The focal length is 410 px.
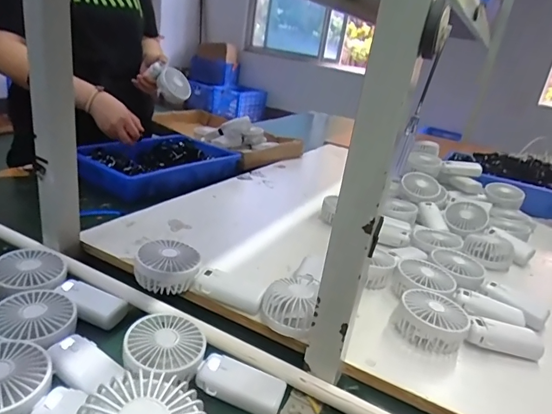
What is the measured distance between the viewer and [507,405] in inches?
17.70

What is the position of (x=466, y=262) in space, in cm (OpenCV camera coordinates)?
(30.8, 9.0, 67.1)

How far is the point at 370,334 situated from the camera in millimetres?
554

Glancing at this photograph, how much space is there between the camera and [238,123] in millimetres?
1182

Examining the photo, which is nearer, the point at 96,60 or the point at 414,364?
the point at 414,364

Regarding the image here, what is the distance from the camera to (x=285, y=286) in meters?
0.527

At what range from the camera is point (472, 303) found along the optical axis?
0.585 m

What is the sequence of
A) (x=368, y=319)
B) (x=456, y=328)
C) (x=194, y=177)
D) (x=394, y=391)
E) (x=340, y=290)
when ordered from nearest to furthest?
(x=340, y=290) → (x=394, y=391) → (x=456, y=328) → (x=368, y=319) → (x=194, y=177)

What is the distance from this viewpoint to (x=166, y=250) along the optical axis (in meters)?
0.560

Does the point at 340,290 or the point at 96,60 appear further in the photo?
the point at 96,60

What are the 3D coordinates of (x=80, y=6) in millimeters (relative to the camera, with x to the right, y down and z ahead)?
(-450, -462, 956)

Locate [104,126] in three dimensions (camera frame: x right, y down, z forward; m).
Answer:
(-0.373, -0.175, 0.901)

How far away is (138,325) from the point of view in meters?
0.468

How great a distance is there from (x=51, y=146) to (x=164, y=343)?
0.319 m

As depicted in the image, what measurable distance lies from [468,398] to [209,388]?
10.97 inches

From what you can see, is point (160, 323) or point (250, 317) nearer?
point (160, 323)

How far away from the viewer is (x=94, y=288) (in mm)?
549

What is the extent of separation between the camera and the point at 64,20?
51.6cm

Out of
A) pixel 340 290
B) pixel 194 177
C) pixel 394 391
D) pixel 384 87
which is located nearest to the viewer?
pixel 340 290

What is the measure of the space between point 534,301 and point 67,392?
0.647 meters

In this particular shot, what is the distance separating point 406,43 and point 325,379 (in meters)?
0.389

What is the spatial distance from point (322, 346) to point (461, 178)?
74.6 centimetres

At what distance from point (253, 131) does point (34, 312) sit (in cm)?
87.5
